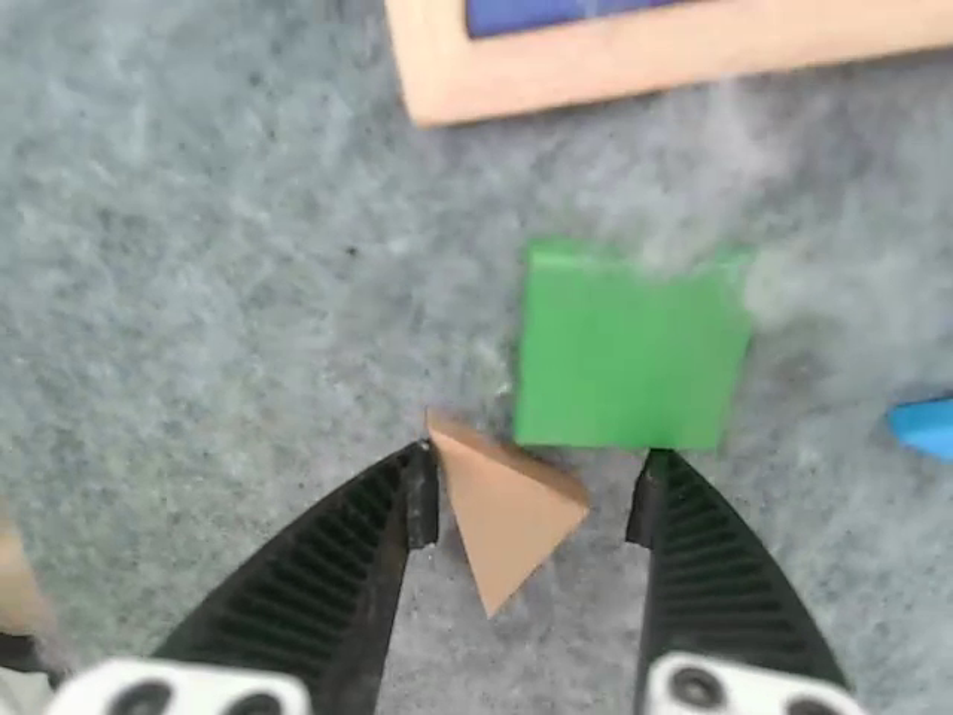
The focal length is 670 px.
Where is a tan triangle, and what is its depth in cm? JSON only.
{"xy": [507, 514], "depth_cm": 12.3}
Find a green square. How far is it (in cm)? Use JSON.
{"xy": [629, 350], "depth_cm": 10.7}
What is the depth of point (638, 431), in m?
0.113
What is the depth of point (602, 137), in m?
0.101
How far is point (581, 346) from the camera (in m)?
0.107
